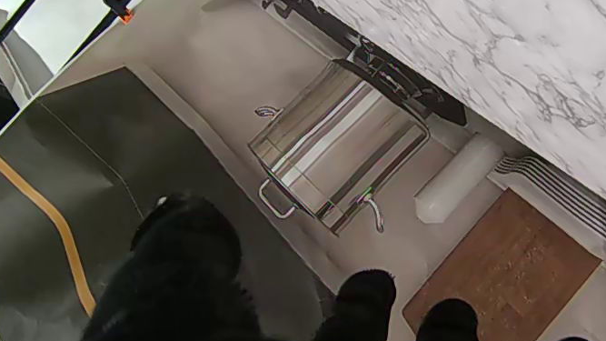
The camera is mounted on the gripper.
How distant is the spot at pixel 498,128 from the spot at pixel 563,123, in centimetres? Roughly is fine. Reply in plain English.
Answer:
Going straight from the spot at pixel 563,123 to the spot at pixel 498,128 covers 29 centimetres.
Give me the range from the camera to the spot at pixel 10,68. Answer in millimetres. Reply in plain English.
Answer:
Looking through the camera, the spot at pixel 10,68 is about 3247 millimetres away.
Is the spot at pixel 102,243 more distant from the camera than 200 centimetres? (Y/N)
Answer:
N
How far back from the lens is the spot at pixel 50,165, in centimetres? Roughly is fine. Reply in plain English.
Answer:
The camera is separated from the spot at pixel 50,165 by 114 centimetres.
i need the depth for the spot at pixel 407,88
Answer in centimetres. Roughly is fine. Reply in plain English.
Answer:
The depth of the spot at pixel 407,88 is 84 centimetres.
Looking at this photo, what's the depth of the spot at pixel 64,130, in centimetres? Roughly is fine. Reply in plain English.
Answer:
The range from the camera to the spot at pixel 64,130 is 116 centimetres.
